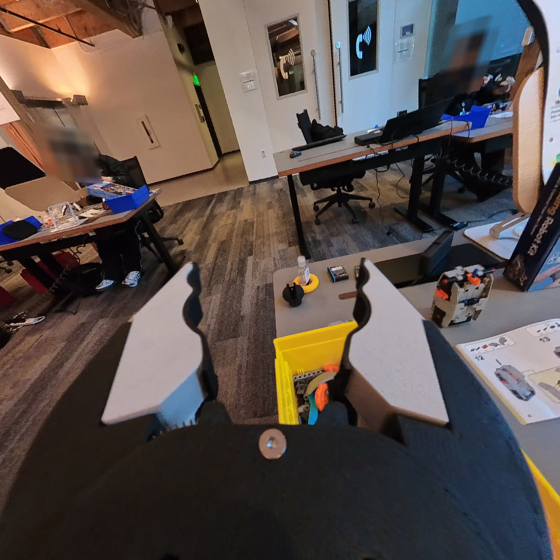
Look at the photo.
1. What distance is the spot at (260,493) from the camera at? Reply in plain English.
In camera coordinates, the spot at (260,493) has a depth of 1.7 inches.
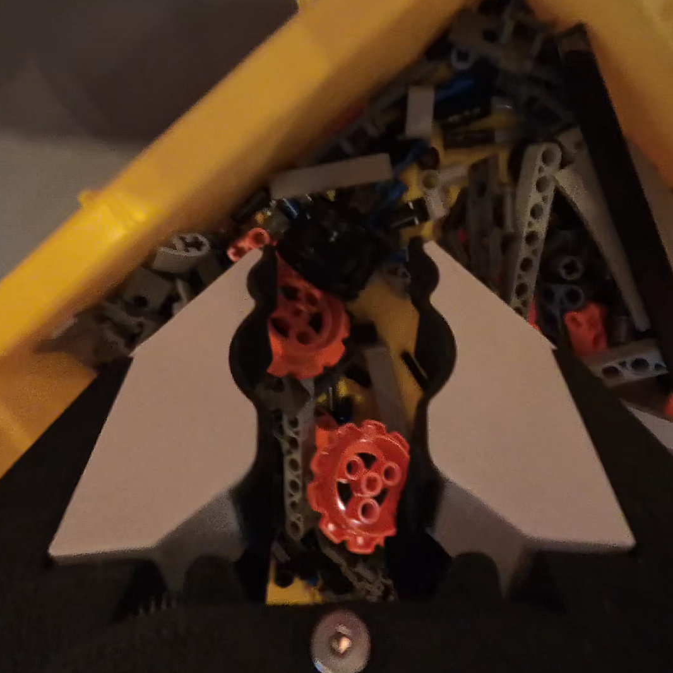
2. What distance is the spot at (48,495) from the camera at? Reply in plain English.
In camera coordinates, the spot at (48,495) has a depth of 2.8 inches.
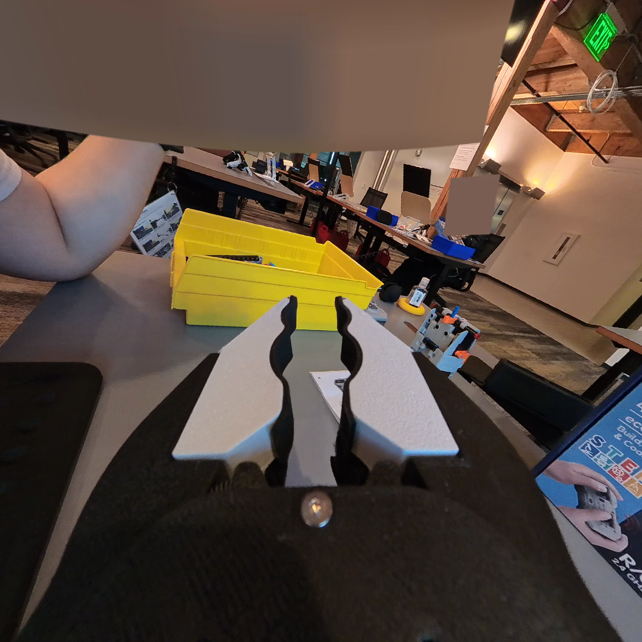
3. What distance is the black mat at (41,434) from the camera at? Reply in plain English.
In camera coordinates, the black mat at (41,434) has a depth of 6.8 inches.
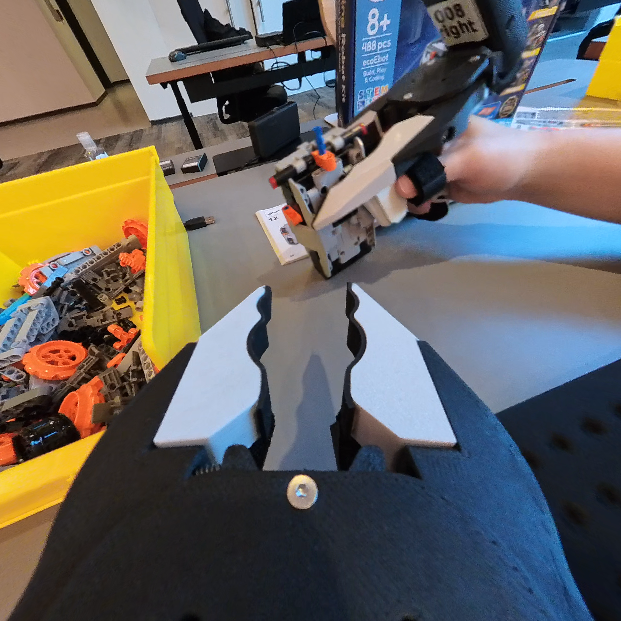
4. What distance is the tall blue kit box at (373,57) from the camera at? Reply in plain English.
In camera coordinates, the tall blue kit box at (373,57) has a depth of 13.7 inches.
